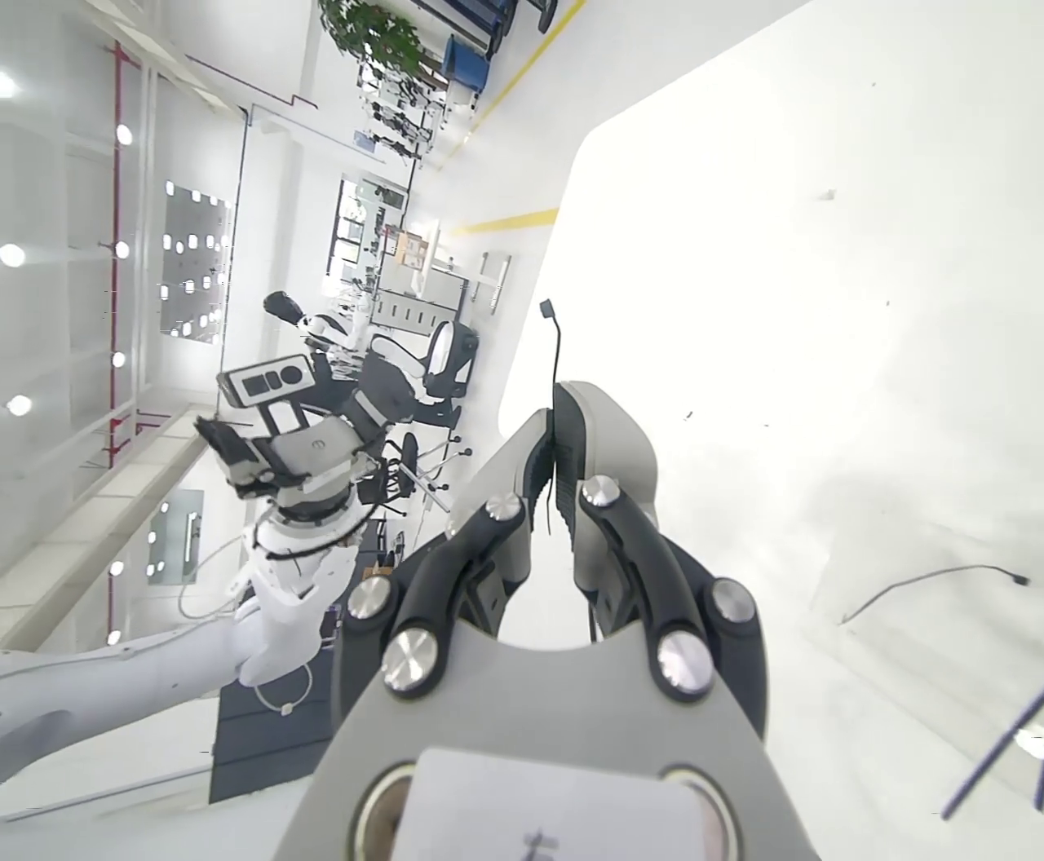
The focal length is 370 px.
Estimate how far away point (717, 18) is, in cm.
137.8
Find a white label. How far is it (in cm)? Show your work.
Pixel: (469, 805)
Edge pixels: (407, 804), (698, 804)
Span in pixels = 698 - 407 = 291 px
True span: about 3.5 cm
Depth = focal length * true span / span in pixels = 370 * 3.5 / 291 = 4.5 cm
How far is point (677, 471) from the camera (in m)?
0.360
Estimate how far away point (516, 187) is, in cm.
293.6
